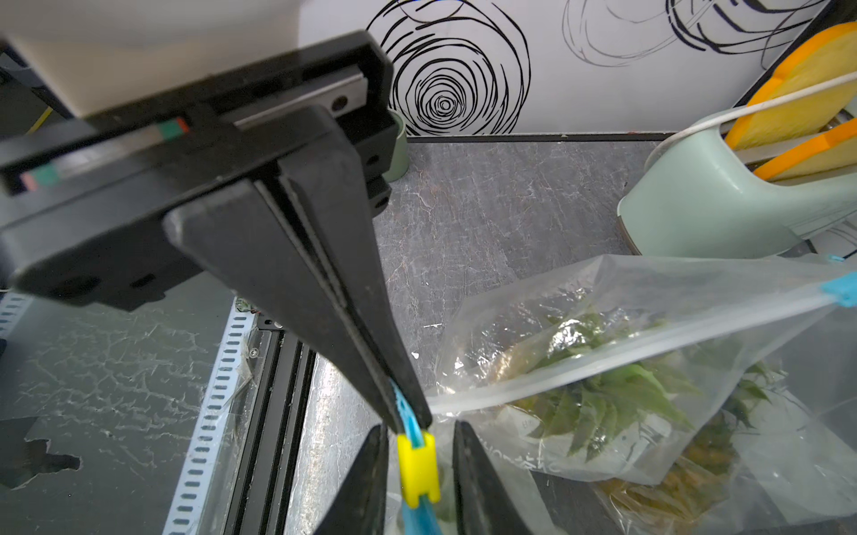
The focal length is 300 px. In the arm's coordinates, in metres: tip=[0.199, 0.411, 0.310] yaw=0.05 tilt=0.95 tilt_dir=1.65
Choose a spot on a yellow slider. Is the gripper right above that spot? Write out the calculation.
Yellow slider: at (418, 468)
Spot straight below the gripper: (421, 436)
Offset right in the picture ≈ 0.000 m
Offset up in the picture ≈ -0.007 m
Picture right, in the arm's axes = (cos(yaw), sin(yaw)) = (cos(0.05), sin(0.05)) = (0.999, 0.050)
Picture up, in the arm's axes = (-sin(yaw), cos(yaw)) = (-0.050, 0.999)
Move = offset right × picture right + offset up × picture up = 0.000 × (0.999, 0.050) + (-0.007) × (-0.050, 0.999) = (0.000, -0.007) m
New position = tip + move = (0.199, 0.411) + (0.000, -0.007) = (0.199, 0.404) m
Distance to move = √(0.000² + (-0.007)²) = 0.007 m
Lined up (within 0.02 m)? 0.007 < 0.02, so yes
